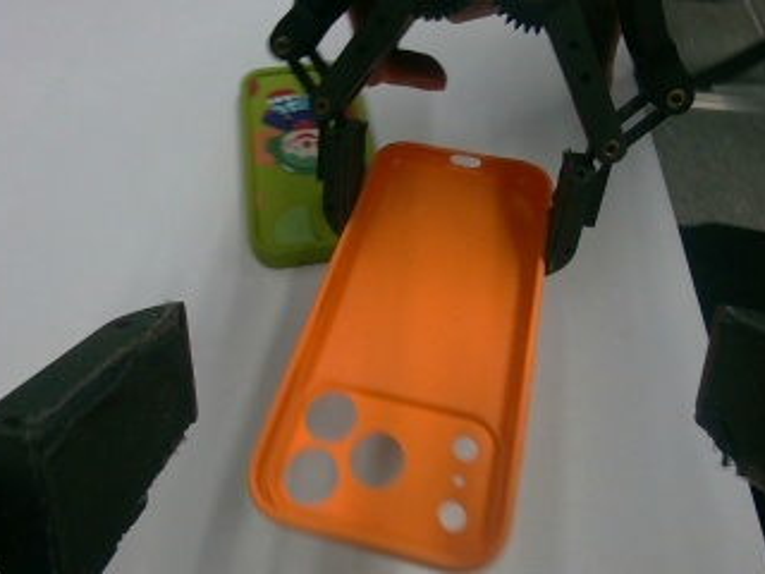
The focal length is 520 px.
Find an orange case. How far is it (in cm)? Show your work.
Position in the image: (390, 450)
Edge pixels: (310, 316), (529, 378)
Apparent span = sqrt((529 - 310)^2 + (378 - 316)^2) = 228 px
Real span ≈ 7.2 cm
Depth = focal length * real span / apparent span = 520 * 7.2 / 228 = 16.4 cm
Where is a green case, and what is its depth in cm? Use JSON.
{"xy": [292, 233], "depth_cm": 27.1}
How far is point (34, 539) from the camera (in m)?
0.05
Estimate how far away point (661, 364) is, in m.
0.25
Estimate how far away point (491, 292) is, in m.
0.18
